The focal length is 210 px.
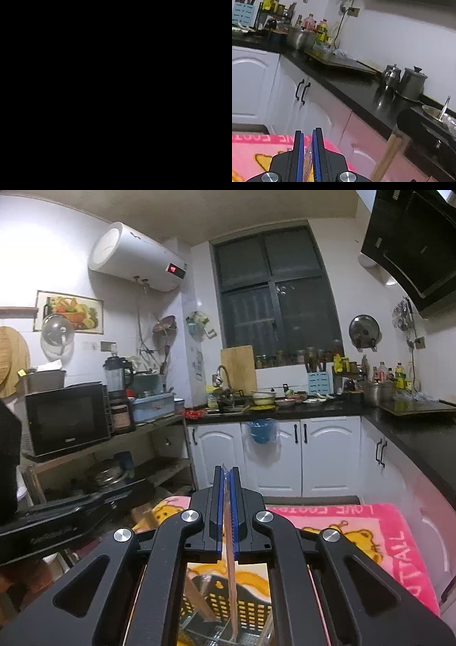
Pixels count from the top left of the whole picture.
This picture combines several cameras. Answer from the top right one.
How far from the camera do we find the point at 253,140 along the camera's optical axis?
59.3cm

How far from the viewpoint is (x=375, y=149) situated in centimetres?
68.2

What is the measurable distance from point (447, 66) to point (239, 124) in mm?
1469

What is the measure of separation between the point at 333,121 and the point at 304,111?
26.2 cm

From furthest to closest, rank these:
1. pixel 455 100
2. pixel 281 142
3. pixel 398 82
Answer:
pixel 398 82 → pixel 455 100 → pixel 281 142

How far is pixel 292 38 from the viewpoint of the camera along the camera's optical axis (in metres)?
1.457

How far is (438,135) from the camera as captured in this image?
0.448 ft

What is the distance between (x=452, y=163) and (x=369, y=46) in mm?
1479

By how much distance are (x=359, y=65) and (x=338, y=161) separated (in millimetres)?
1235

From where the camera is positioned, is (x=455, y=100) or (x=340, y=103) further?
(x=455, y=100)

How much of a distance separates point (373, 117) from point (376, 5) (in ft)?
3.666

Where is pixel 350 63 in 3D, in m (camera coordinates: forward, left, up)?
(1.251, -0.039, 0.165)

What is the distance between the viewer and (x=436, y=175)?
482mm

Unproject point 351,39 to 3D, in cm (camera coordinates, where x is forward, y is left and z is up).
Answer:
(169.4, -7.0, 42.7)

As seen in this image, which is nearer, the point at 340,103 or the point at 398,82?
the point at 340,103

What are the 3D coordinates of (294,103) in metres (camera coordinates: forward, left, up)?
(1.179, 0.284, -0.073)

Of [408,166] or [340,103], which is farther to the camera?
[340,103]

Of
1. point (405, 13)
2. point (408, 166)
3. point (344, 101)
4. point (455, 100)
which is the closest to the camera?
point (408, 166)

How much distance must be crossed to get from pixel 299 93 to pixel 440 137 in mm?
1046

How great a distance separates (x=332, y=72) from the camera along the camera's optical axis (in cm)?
108.3

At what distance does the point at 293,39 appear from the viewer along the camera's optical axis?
145.2cm

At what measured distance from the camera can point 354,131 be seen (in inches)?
30.44

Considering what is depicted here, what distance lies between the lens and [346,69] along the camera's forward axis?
1.216 m
